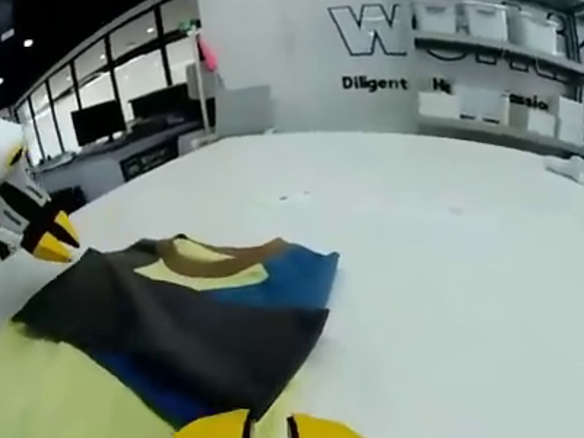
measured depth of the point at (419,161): 22.6in
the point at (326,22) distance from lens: 86.0in
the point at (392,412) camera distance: 5.2in
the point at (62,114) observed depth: 163.2in
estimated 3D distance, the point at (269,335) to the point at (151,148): 88.7in
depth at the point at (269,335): 6.9in
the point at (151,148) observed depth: 82.2in
